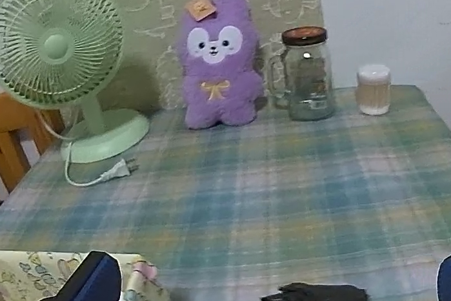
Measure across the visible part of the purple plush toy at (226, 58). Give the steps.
True size ≈ 12.1 cm
Edges: (181, 64), (253, 56)
Size in pixels = √((253 − 181)² + (64 − 56)²) = 72 px
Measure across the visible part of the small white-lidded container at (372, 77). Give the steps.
True size ≈ 8.4 cm
Edges: (372, 115), (374, 64)
Size in pixels = √((374 − 372)² + (115 − 64)²) = 51 px
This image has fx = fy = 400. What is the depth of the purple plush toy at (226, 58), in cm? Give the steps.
Distance from the camera = focal length × true size ÷ size in pixels = 400 × 12.1 ÷ 72 = 67.2 cm
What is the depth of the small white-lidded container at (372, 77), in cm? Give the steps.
Distance from the camera = focal length × true size ÷ size in pixels = 400 × 8.4 ÷ 51 = 65.9 cm
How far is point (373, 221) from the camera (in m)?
0.422
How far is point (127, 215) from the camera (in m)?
0.481
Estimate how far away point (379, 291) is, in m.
0.338
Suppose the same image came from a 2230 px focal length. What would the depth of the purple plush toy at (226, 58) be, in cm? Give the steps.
Distance from the camera = focal length × true size ÷ size in pixels = 2230 × 12.1 ÷ 72 = 374.8 cm
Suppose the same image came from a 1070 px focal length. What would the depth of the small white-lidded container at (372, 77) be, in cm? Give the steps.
Distance from the camera = focal length × true size ÷ size in pixels = 1070 × 8.4 ÷ 51 = 176.2 cm
